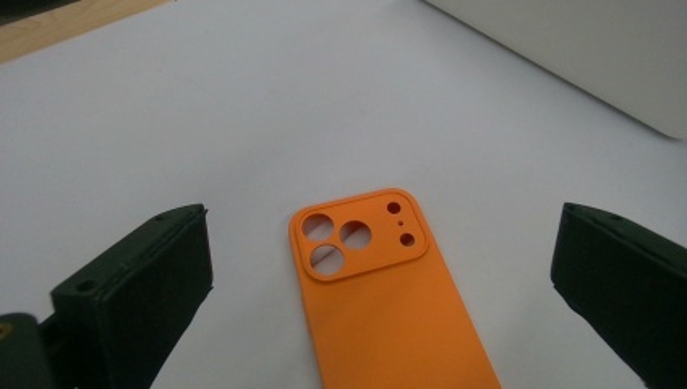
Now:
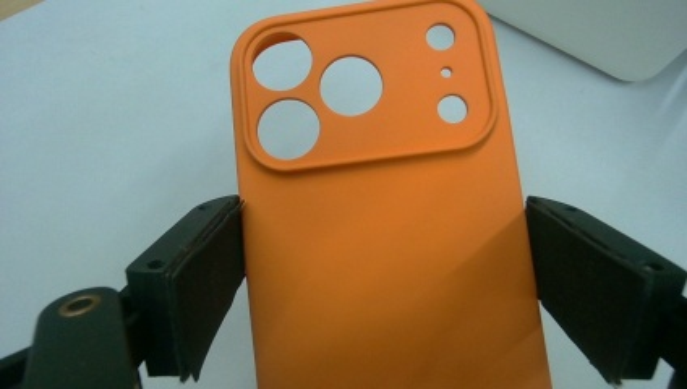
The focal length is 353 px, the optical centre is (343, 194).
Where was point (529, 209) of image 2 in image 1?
on the gripper
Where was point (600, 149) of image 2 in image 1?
[652, 204]
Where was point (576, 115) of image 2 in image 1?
[625, 168]
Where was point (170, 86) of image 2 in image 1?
[230, 107]
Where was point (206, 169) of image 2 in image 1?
[262, 189]
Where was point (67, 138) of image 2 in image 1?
[129, 148]
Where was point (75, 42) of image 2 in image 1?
[143, 59]
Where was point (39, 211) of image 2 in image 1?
[98, 216]
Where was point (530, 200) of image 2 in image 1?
on the gripper
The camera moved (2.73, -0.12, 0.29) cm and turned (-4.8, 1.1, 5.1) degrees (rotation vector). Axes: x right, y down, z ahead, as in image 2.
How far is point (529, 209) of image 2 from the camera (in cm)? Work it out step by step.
Match in image 1: it moves with the camera, so can't triangulate
Depth ≈ 8.4 cm
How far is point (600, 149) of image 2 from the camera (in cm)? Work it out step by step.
Match in image 1: (652, 204)
Lens distortion: small
Corrected for the turn = (652, 204) rotated by (4.8, -1.1, -5.1) degrees = (640, 148)
Shift in x = 640 − 600 = 40 px
Pixels from centre = 640 − 343 = 297 px
Depth = (focal length × move right − pixels from centre × move ahead) / shift = (353 × 2.73 − 297 × 0.29) / 40 = (963.69 − 86.13) / 40 = 877.56 / 40 = 21.9 cm
